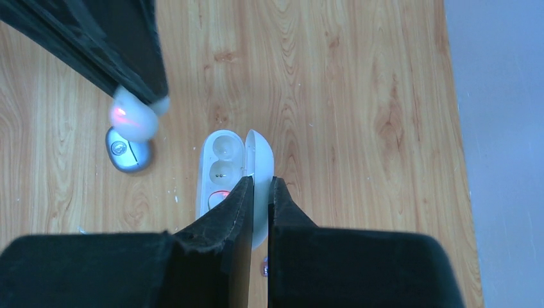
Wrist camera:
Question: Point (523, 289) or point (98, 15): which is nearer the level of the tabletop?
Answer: Point (523, 289)

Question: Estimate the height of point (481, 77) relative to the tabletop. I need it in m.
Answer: 0.045m

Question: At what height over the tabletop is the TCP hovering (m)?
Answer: 0.235m

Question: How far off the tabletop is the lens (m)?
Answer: 0.382m

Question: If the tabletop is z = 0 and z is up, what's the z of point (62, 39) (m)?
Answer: 0.298m

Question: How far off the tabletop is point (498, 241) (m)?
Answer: 0.036m

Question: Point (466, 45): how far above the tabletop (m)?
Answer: 0.029m

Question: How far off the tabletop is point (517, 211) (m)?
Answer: 0.069m

